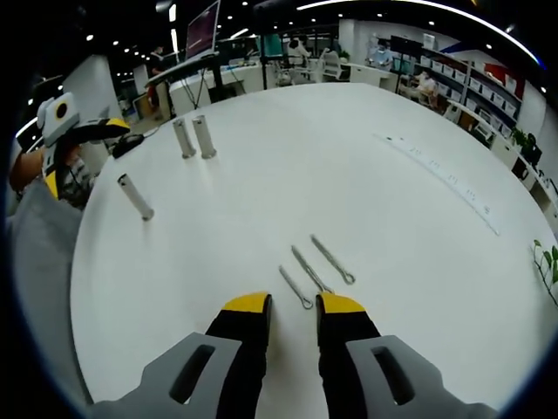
Depth to the cotter pins located at (309, 269), please. (in millimetres) Tell me briefly.
Answer: Measured from the camera, the cotter pins located at (309, 269) is 137 mm away.
the depth at the spot at pixel (364, 63) (millimetres)? Tell me briefly.
Answer: The distance between the lens and the spot at pixel (364, 63) is 3215 mm.
The spot at pixel (205, 218) — depth (millimetres)? Tell me briefly.
Answer: From the viewpoint of this photo, the spot at pixel (205, 218) is 174 mm away.
